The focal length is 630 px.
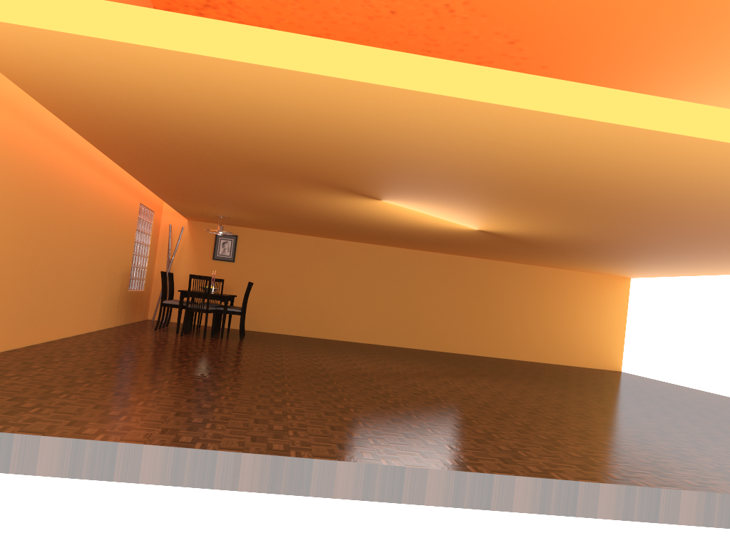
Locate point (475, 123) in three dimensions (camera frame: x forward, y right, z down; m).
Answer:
(3.31, 0.58, -0.79)

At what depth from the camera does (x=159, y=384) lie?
4.28m

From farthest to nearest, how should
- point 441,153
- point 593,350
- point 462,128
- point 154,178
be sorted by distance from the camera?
point 593,350 > point 154,178 > point 441,153 > point 462,128

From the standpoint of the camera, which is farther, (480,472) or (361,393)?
(361,393)

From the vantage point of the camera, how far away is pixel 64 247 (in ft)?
19.7

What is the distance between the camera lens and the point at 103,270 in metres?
7.41

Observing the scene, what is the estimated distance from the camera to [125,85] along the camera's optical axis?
133 inches

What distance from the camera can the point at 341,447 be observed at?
3.10 meters

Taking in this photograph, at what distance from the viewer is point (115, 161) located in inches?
227

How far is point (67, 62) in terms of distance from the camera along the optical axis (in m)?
3.11

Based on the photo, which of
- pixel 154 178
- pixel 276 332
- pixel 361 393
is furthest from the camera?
pixel 276 332

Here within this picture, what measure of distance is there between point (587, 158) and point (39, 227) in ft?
14.4

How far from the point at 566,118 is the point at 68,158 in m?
4.62

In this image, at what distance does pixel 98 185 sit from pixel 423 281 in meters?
5.89

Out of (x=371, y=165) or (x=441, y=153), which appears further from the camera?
(x=371, y=165)

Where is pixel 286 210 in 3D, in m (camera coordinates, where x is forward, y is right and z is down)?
(7.81, -0.96, -0.78)

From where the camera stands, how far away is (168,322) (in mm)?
9323

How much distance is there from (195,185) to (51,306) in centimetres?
184

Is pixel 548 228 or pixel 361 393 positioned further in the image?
pixel 548 228

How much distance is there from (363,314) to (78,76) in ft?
26.0

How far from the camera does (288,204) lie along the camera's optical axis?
722 cm

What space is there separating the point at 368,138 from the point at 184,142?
1.52m

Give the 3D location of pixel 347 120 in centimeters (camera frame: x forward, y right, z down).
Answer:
(354, -10, -86)
